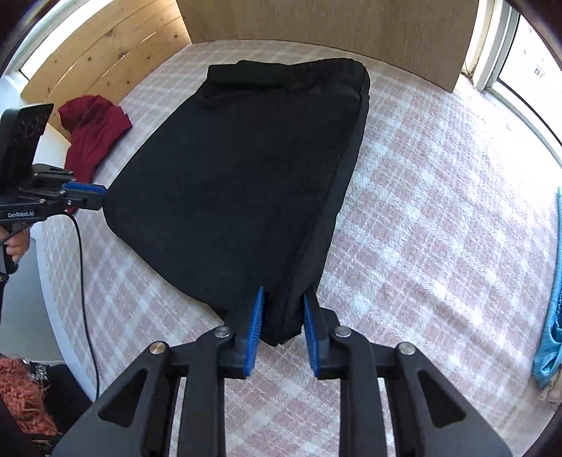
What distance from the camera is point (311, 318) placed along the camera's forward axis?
0.087m

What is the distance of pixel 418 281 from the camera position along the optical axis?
0.128 metres

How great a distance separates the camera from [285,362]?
13.1 centimetres

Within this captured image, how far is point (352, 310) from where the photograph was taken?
13.3cm

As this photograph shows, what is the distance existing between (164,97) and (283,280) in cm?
34.1

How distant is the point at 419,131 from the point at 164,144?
0.865ft

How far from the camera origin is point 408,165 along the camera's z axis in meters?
0.153

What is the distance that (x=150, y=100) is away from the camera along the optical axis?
27.5 cm

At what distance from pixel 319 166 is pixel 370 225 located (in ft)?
0.184

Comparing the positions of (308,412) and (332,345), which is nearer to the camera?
(332,345)

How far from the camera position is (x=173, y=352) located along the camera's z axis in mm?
68

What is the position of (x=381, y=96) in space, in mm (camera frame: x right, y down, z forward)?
(107, -147, 179)

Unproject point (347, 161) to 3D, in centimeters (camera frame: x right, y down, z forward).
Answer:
(4.6, -5.0, 13.8)

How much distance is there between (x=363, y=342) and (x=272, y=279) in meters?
0.075

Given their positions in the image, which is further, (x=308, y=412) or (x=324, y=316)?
(x=308, y=412)

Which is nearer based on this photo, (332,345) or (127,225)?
(332,345)

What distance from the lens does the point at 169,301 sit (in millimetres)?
160
